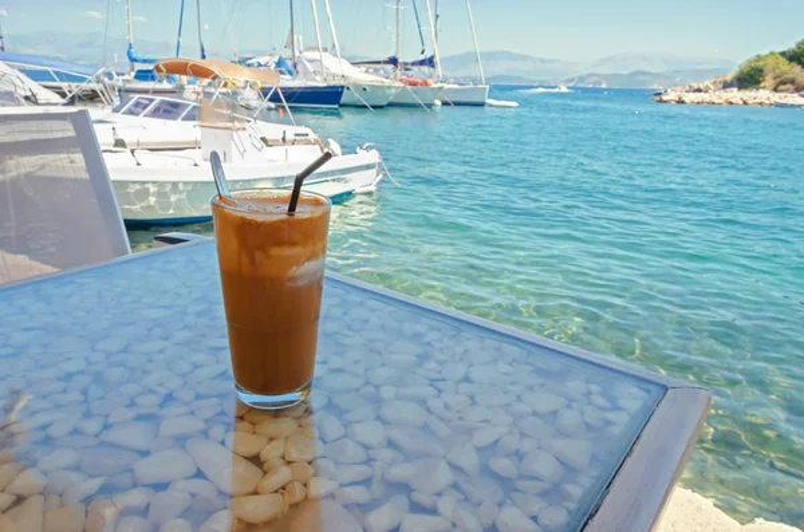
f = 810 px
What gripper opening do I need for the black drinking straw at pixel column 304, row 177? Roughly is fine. 7 mm.
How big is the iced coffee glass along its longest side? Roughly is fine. 149 mm.
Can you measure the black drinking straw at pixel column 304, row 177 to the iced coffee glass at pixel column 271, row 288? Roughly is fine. 79 mm.
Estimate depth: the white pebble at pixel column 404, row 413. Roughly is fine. 567 mm.
